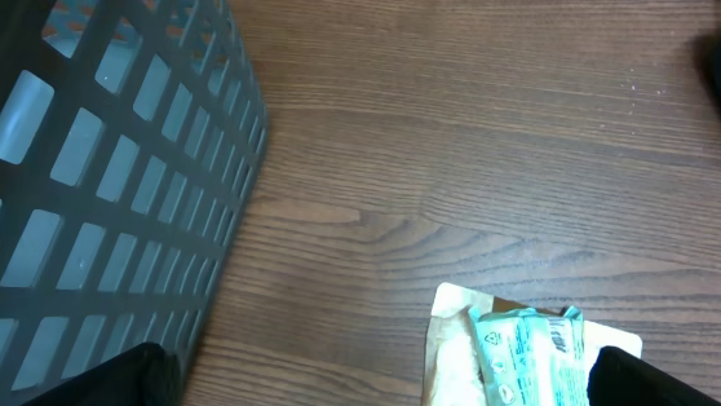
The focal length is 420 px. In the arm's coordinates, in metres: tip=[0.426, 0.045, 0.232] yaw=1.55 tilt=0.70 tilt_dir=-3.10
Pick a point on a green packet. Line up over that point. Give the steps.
Green packet: pixel (530, 341)
Where the gripper would land: (389, 338)
Gap right in the picture ≈ 0.097 m
Gap up in the picture ≈ -0.001 m
Picture right, in the arm's axes = (cos(yaw), sin(yaw)) = (cos(1.55), sin(1.55)) = (0.021, 1.000)
Picture up, in the arm's axes = (-sin(yaw), cos(yaw)) = (-1.000, 0.021)
Move = gap right × picture right + gap up × picture up = 0.097 × (0.021, 1.000) + (-0.001) × (-1.000, 0.021) = (0.003, 0.097) m
New position = tip + move = (0.426, 0.045) + (0.003, 0.097) = (0.429, 0.142) m
Distance to move = √(0.003² + 0.097²) = 0.097 m
Lined up before the move (within 0.02 m)? 0.097 ≥ 0.02, so no
